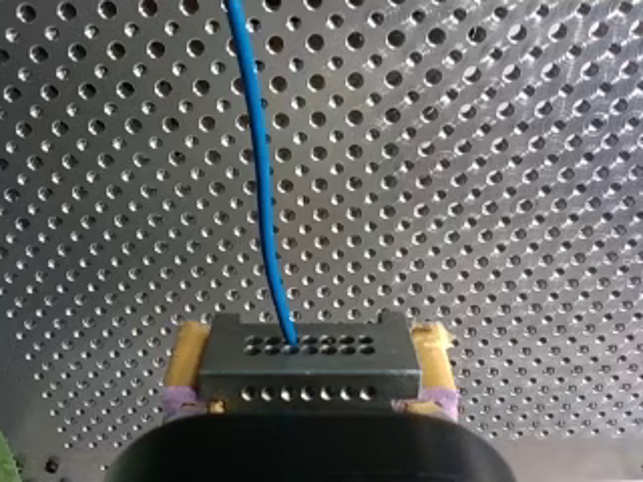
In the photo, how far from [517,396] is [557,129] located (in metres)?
0.207

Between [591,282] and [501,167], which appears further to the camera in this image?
[591,282]

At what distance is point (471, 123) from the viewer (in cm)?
32.4

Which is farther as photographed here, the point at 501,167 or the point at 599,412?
the point at 599,412

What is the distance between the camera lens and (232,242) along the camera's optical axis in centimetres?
37.1

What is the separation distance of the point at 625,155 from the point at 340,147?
0.511ft

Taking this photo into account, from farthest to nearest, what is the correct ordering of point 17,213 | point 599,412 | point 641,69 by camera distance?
point 599,412, point 17,213, point 641,69

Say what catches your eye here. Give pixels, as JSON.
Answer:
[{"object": "blue cable", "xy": [262, 171]}, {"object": "dark connector", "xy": [308, 350]}]

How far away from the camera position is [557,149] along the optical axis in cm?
32.8

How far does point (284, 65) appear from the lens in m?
0.309

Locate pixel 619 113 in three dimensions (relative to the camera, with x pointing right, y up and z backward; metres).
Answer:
(0.154, 0.066, -0.322)

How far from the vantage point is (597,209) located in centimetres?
34.9

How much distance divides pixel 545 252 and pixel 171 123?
22.9cm

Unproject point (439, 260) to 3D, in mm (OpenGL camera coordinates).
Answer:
(73, -12, -380)

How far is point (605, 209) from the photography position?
1.149ft

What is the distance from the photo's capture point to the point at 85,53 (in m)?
0.309

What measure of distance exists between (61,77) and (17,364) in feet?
0.727

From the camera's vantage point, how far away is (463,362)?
1.407ft
